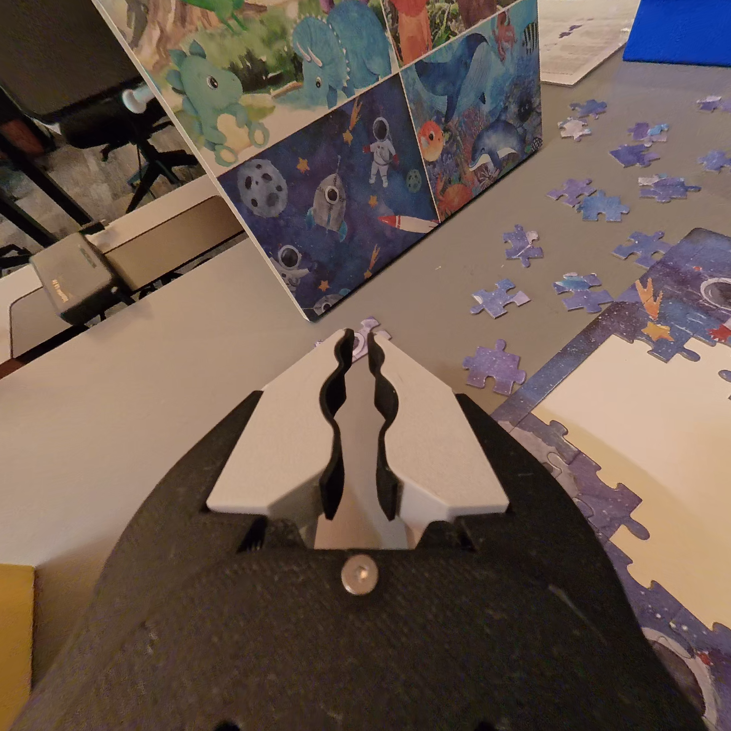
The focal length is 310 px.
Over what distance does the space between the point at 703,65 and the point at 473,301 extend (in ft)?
1.39

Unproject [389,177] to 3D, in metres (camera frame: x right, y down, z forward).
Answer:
(0.018, -0.145, 0.237)

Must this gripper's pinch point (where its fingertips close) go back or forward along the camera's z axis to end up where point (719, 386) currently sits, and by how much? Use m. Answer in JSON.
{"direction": "forward", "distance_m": 0.021}

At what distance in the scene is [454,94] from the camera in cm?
24.1

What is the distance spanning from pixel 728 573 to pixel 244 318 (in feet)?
1.05

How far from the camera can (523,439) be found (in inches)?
6.93

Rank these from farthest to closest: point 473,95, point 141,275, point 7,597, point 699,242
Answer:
point 141,275 > point 473,95 > point 699,242 > point 7,597

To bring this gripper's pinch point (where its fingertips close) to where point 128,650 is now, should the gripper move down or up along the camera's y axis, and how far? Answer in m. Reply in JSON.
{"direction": "down", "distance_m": 0.054}

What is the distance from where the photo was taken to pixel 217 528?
6.0cm

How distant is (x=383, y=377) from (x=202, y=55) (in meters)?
0.20

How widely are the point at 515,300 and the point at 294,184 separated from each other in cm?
17.4

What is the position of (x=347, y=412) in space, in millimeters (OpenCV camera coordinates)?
(-12, 31, 204)

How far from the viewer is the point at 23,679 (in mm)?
153

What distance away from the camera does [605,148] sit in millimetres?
298

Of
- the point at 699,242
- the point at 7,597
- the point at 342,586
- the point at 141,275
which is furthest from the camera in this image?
the point at 141,275

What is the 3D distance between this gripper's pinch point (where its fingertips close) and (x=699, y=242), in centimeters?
26.5

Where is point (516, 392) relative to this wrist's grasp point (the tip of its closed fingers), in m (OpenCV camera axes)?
(0.094, 0.031, 0.038)

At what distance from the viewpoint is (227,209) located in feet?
1.18

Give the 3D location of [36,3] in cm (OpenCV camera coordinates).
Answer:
(-15.2, -16.7, 14.1)

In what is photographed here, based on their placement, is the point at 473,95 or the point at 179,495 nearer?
the point at 179,495

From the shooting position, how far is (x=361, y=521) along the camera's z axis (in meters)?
0.17

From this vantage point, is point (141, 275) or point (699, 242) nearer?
point (699, 242)

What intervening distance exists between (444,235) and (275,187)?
15.0 centimetres

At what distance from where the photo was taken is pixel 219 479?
69 millimetres

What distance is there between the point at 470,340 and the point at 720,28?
451mm

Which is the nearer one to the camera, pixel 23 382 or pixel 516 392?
pixel 516 392

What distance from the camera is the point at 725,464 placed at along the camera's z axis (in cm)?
15.4
